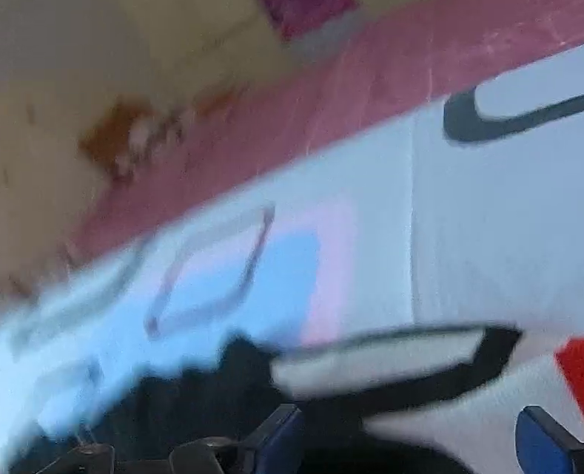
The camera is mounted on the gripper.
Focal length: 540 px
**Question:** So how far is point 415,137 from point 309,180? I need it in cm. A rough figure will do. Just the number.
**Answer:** 10

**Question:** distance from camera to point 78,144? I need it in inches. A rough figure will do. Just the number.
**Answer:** 72

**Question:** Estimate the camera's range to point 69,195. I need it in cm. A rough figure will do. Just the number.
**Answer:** 172

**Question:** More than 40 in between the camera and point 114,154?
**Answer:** yep

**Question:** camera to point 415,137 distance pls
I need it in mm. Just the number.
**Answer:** 397

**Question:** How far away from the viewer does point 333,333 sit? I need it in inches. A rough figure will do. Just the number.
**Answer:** 11

